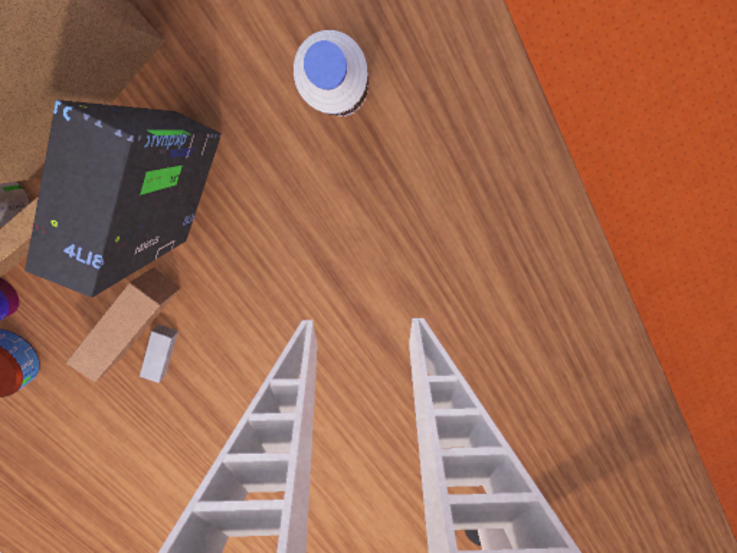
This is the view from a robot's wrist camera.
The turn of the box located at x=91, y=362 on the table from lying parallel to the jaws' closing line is 46 degrees.
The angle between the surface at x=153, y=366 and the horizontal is 1 degree.
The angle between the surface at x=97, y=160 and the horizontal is 0 degrees.
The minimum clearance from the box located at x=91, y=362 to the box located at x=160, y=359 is 0.3 inches.
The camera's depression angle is 69 degrees.
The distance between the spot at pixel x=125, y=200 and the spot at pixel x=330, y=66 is 7.0 inches.
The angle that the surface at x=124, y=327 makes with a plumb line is 90 degrees.
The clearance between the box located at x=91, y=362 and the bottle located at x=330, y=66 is 10.6 inches.
